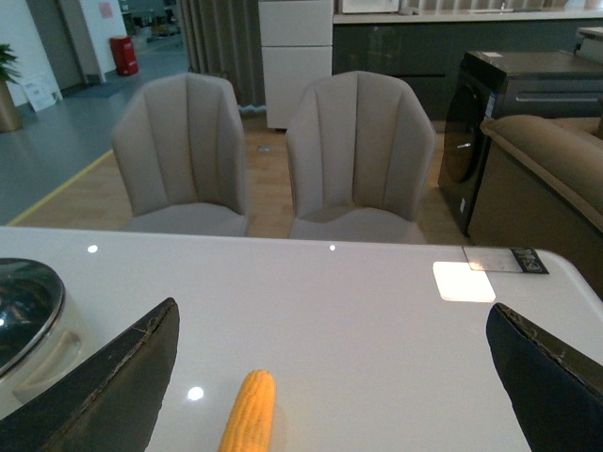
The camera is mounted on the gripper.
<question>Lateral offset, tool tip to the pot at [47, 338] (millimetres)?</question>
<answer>left 266 mm</answer>
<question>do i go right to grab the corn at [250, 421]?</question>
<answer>no</answer>
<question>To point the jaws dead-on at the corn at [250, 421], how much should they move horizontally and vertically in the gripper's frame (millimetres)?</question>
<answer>left 61 mm, then down 288 mm</answer>
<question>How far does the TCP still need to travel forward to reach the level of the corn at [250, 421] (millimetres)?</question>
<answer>155 mm</answer>
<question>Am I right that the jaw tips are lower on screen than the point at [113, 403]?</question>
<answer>no</answer>
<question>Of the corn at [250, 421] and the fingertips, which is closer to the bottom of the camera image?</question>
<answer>the corn at [250, 421]</answer>
